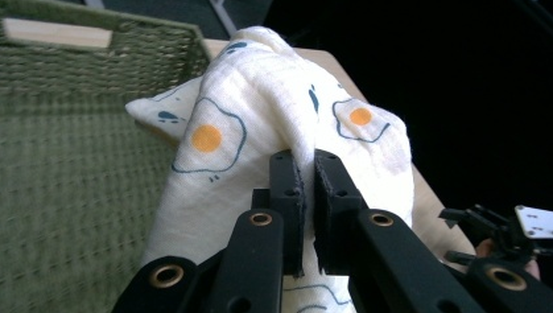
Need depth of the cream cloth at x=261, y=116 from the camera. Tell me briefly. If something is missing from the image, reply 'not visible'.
Roughly 10.9 centimeters.
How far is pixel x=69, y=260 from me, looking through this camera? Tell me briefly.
Estimated at 25.2 centimeters.
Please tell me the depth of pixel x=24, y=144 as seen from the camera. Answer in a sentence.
It's about 28.2 centimeters away.
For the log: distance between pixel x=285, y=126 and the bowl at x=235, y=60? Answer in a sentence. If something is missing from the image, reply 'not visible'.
not visible
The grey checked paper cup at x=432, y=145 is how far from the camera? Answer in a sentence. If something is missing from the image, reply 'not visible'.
not visible
